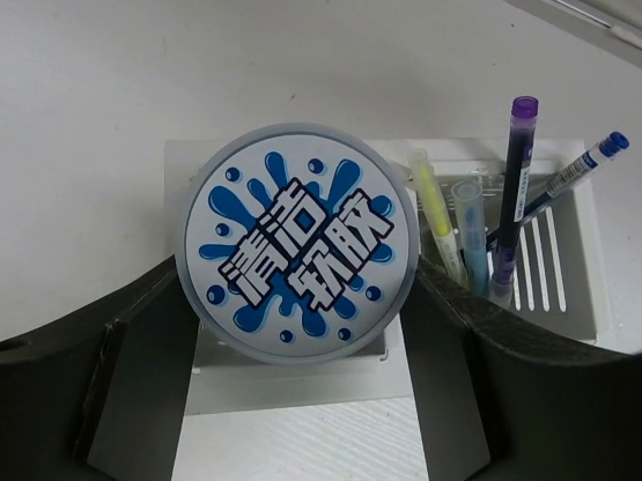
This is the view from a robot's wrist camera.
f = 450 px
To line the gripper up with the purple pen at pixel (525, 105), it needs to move 8.9 centimetres to the right.
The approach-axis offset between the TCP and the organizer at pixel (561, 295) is 1.3 centimetres.
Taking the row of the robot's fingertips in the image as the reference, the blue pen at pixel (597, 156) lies above it.
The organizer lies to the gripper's right.
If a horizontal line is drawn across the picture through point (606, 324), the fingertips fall above it.
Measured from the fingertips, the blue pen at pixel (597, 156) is 13.6 centimetres away.
